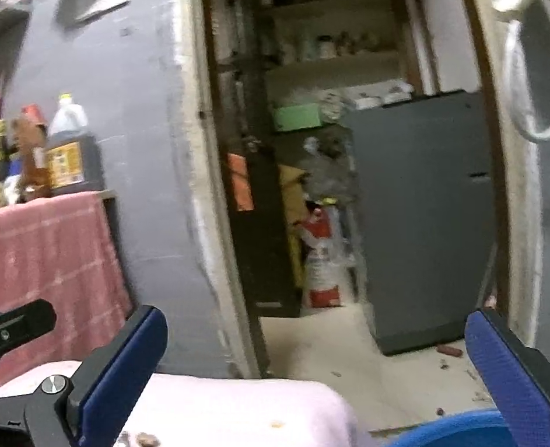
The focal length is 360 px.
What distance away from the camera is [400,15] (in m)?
1.654

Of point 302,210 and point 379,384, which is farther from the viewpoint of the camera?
point 302,210

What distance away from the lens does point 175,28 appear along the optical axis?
2.351 ft

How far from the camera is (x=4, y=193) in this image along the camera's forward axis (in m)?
0.640

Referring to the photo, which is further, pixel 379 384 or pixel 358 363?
pixel 358 363

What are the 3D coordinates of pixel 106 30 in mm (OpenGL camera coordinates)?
(-438, 471, -735)

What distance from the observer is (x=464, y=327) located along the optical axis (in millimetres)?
1109

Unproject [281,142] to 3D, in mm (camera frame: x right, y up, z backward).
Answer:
(32, 406, -1765)

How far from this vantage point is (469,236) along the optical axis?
3.427ft

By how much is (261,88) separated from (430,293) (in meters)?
1.106

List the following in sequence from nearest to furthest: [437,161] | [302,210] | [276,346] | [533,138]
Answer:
[533,138]
[437,161]
[276,346]
[302,210]

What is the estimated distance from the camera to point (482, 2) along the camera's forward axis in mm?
601

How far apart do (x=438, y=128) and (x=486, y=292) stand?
578 mm

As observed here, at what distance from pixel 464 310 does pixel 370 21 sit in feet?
5.340

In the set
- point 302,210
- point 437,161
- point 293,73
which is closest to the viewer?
point 437,161

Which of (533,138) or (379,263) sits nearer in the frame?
(533,138)

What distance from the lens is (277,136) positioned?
5.839ft

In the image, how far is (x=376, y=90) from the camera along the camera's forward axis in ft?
6.113

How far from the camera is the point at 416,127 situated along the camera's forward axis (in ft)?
3.315

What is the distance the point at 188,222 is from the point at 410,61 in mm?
1561

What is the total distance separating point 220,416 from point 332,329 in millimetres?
1226

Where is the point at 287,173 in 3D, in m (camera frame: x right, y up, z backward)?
(0.056, 0.236, -1.673)

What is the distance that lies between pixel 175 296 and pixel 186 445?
1.877 feet
